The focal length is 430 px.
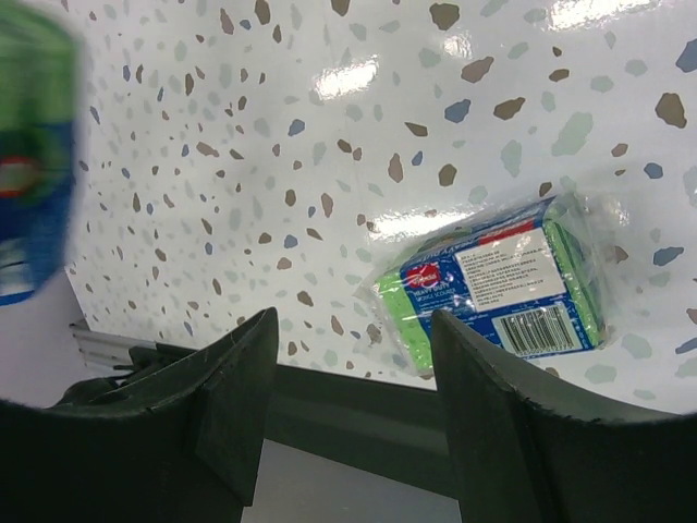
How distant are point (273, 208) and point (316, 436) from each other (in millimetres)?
254

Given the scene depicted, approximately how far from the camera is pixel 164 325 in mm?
574

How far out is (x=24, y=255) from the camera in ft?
0.656

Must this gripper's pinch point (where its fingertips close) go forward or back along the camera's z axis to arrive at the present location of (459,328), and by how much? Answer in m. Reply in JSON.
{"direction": "back", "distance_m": 0.026}

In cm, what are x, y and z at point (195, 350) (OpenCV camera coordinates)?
(-21.0, 10.7, 55.5)

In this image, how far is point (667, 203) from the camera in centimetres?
23.3

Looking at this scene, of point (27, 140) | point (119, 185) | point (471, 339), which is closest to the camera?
point (471, 339)

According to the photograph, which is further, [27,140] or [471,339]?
[27,140]

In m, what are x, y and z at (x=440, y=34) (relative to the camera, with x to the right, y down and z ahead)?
(0.052, -0.145, 0.264)

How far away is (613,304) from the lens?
0.266 m

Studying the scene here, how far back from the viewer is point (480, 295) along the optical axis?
9.50 inches

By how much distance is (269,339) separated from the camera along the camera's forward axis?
13.5 cm

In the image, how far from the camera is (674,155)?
22.3 centimetres

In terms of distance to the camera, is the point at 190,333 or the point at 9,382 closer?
the point at 190,333

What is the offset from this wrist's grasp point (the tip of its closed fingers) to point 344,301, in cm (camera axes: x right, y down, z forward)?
(-1.0, 1.2, 23.5)

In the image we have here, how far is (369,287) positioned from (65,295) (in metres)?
0.639

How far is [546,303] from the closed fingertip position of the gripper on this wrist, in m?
0.125

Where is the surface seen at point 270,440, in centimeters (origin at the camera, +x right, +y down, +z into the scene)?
(-10.6, 21.2, 52.4)

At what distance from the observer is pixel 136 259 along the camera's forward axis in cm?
55.3

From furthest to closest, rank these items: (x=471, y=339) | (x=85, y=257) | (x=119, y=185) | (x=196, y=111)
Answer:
(x=85, y=257) > (x=119, y=185) > (x=196, y=111) > (x=471, y=339)

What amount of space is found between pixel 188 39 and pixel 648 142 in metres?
0.363

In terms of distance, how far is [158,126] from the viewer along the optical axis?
437 mm

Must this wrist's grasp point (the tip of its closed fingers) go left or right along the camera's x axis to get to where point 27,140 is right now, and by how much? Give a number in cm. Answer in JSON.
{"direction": "left", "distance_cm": 14.4}

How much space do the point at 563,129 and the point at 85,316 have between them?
2.473ft

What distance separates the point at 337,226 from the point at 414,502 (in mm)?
285

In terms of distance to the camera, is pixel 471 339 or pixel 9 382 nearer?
pixel 471 339
